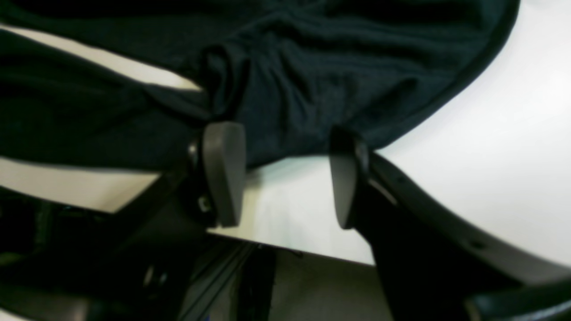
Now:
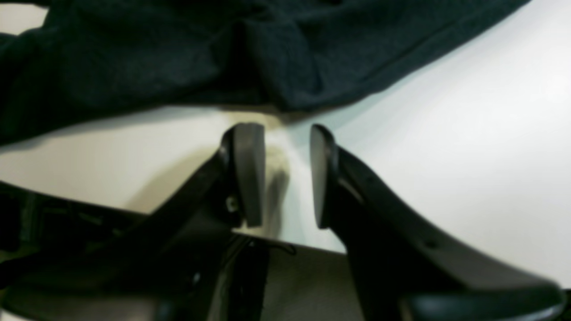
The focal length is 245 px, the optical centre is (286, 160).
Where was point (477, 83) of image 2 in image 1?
[460, 121]
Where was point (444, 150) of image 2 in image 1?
[432, 177]
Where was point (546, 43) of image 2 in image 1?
[519, 85]
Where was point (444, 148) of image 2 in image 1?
[432, 175]
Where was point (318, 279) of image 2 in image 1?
[324, 280]
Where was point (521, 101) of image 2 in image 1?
[497, 135]
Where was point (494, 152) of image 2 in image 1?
[473, 178]
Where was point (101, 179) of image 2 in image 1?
hidden
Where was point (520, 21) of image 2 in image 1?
[497, 67]
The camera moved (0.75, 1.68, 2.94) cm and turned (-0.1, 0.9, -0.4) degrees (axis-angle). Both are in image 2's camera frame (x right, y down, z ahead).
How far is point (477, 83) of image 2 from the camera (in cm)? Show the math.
Match in image 1: (460, 121)
Lens distortion: small
Without the rotation = (460, 121) rotated by (0.1, -0.9, 0.4) degrees = (455, 122)
Disparity in y = 122 - 83 = 39 px
Pixels from centre = 122 - 160 = -38 px
Depth = (focal length × move down - pixels from centre × move ahead) / disparity = (245 × 1.68 - (-38) × 2.94) / 39 = (411.6 - (-111.72)) / 39 = 523.32 / 39 = 13.4 cm
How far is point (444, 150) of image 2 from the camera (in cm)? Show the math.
Match in image 1: (432, 177)
Lens distortion: small
Without the rotation = (432, 177) rotated by (0.1, -0.9, 0.4) degrees = (427, 177)
Disparity in y = 177 - 150 = 27 px
Pixels from centre = 177 - 160 = 17 px
Depth = (focal length × move down - pixels from centre × move ahead) / disparity = (245 × 1.68 - 17 × 2.94) / 27 = (411.6 - 49.98) / 27 = 361.62 / 27 = 13.4 cm
